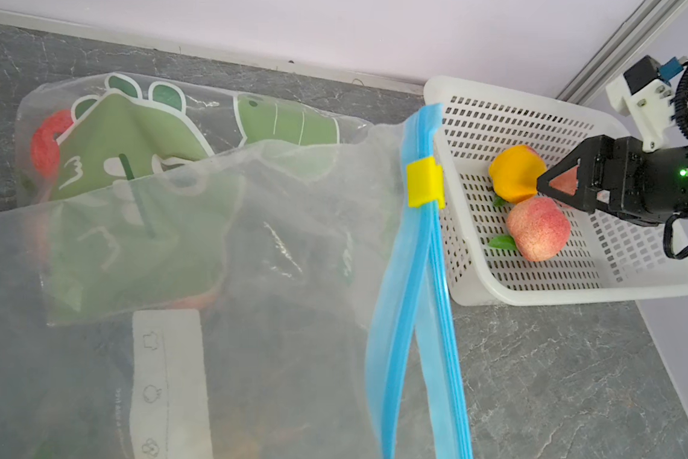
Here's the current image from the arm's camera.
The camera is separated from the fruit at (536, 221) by 48 cm.
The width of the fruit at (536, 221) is 7 cm.
